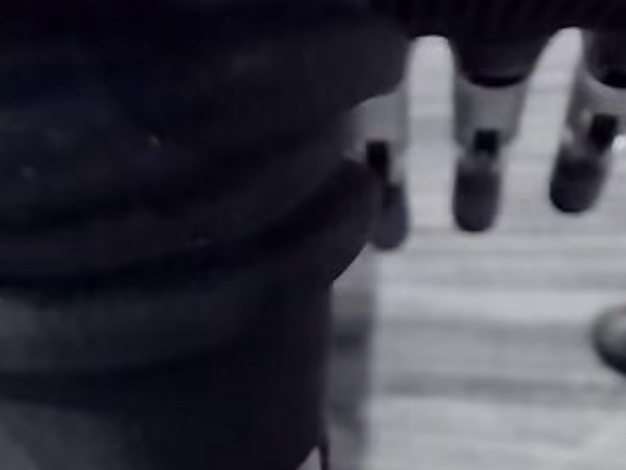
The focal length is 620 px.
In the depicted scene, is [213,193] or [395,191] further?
[395,191]

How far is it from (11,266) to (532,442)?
0.538 m

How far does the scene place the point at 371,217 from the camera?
74 mm

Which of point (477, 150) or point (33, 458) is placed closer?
point (33, 458)

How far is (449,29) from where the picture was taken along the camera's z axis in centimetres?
8.3

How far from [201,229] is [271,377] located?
19 millimetres

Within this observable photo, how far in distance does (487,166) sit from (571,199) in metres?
0.033

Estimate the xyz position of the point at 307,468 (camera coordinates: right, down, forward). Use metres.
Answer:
(-0.001, 0.030, 0.078)

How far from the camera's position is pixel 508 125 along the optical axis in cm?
13.2

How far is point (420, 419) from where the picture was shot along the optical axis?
1.860ft

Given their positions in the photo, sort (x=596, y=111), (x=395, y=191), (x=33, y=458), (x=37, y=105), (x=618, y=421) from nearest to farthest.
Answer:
1. (x=37, y=105)
2. (x=33, y=458)
3. (x=596, y=111)
4. (x=395, y=191)
5. (x=618, y=421)

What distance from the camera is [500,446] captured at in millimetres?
527

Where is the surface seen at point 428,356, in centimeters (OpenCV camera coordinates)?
(10.9, 11.6, 57.3)

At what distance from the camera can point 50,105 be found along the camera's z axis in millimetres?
49

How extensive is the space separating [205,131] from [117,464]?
0.038 metres

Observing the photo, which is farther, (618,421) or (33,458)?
(618,421)

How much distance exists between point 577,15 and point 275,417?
0.065 metres

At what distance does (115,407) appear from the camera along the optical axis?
0.065 metres

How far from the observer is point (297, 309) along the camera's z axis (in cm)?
6.6

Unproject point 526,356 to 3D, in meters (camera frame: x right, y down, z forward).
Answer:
(0.193, 0.109, 0.529)

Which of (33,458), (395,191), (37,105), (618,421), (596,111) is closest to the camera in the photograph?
(37,105)

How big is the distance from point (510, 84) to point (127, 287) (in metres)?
0.079

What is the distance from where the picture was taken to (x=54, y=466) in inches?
2.82
